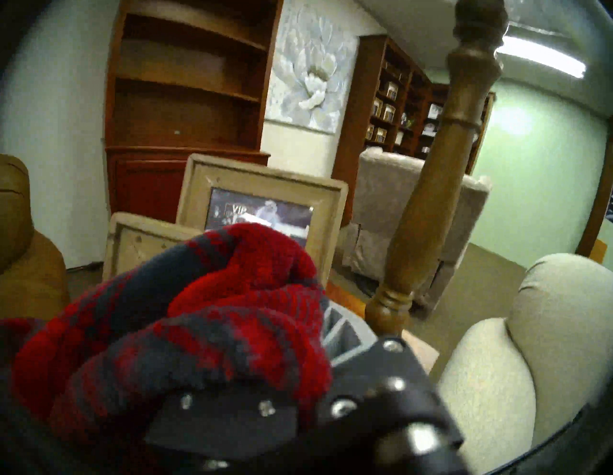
Query: What is the distance between the camera and the spot at <149, 124> in feet?
Result: around 4.2ft
Query: From where this photo was taken, how far away is the spot at <411, 145> in feet?
Result: around 10.9ft
Query: How much is the distance from the spot at <243, 127> to the spot at <280, 155> in feet?
Result: around 1.9ft
Query: Between the spot at <100, 271> and the spot at <376, 104>, what's the distance in feet?
Result: around 9.6ft
